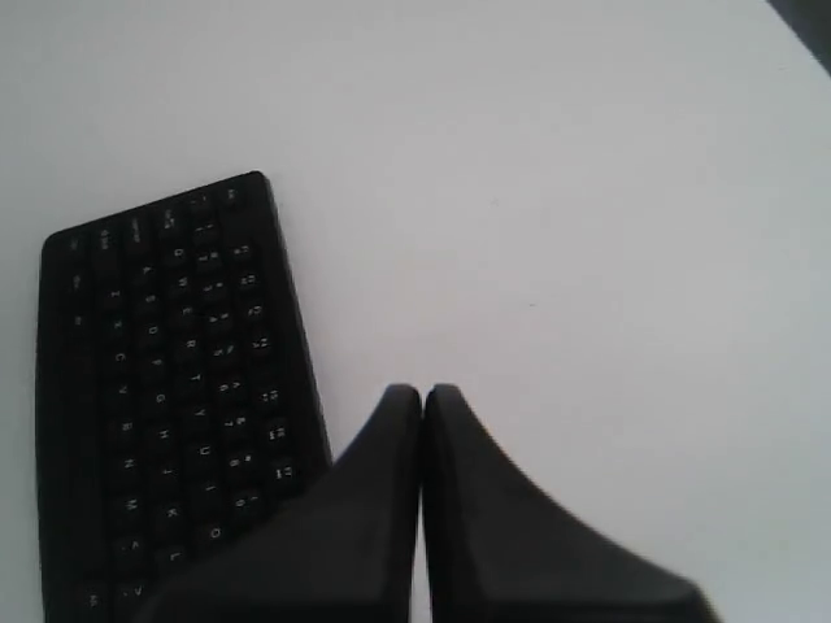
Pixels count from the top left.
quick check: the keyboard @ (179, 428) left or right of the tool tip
left
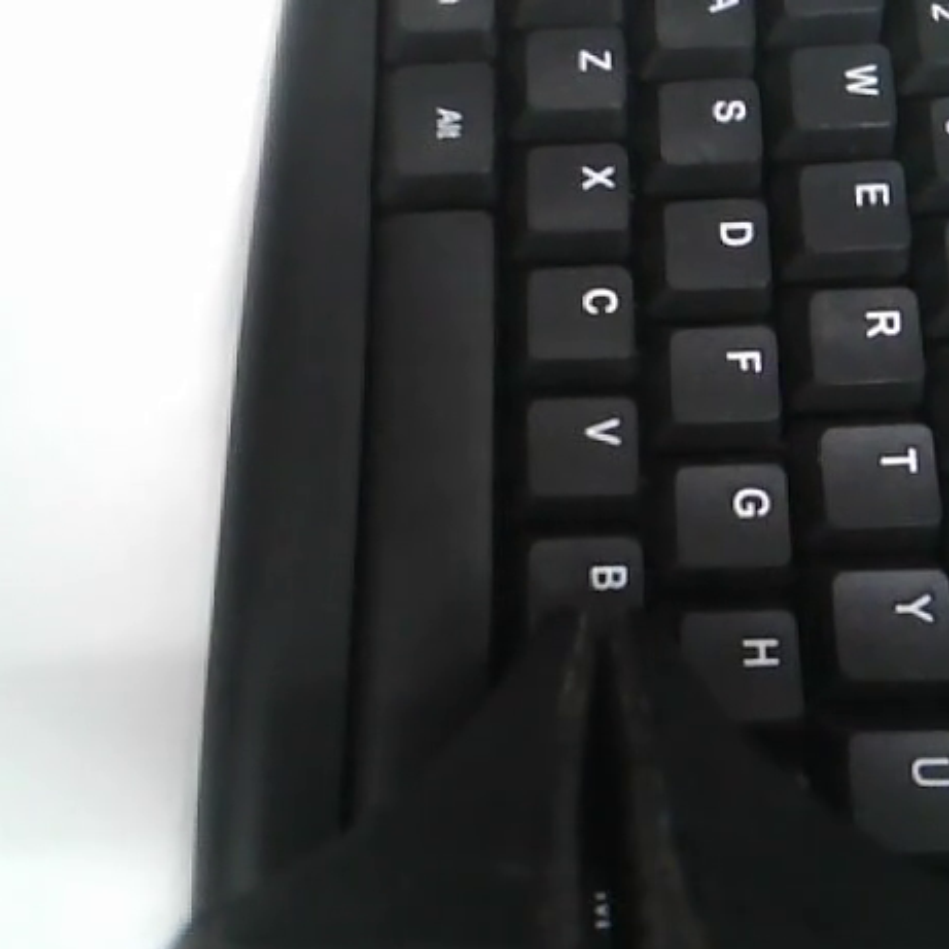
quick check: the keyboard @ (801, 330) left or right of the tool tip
right
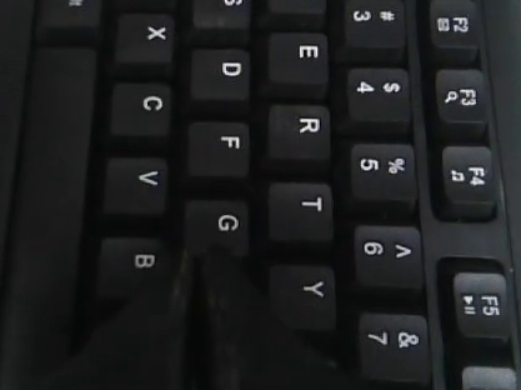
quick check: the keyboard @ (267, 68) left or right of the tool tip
right
